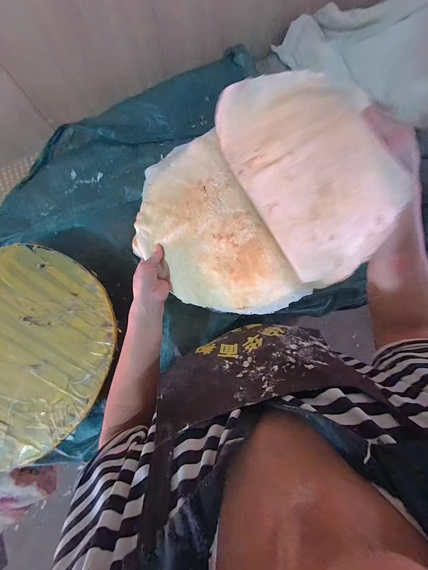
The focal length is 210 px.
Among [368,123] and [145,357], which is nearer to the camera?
[368,123]

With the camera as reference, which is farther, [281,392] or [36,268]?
[36,268]

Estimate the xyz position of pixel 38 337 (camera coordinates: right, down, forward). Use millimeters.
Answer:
(-346, 102, 411)

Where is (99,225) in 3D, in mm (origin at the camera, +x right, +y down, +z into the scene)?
(-302, -158, 548)

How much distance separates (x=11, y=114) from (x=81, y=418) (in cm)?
79.5

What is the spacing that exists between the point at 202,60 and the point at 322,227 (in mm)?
761

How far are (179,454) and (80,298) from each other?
0.364 meters

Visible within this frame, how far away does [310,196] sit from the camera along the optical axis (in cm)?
29.3

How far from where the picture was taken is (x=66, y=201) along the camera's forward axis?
58.3 cm

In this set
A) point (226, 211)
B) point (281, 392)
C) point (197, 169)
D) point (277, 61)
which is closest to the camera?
point (281, 392)

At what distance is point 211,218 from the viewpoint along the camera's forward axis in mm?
364

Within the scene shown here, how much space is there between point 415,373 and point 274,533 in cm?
20.0

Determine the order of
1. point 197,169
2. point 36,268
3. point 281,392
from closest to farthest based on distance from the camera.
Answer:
point 281,392
point 197,169
point 36,268

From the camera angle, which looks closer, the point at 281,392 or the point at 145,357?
the point at 281,392

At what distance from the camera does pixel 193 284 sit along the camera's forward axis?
0.384m

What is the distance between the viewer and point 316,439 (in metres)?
0.167

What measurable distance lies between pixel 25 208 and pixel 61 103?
0.329 meters

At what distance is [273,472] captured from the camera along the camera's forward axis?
0.158 metres

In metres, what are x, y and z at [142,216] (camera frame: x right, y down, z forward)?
(-0.144, -0.138, 0.416)

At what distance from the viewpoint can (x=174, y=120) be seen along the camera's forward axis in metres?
0.616

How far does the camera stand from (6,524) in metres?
0.555

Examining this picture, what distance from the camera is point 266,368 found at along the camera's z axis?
0.861 feet

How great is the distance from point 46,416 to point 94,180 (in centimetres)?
57.9
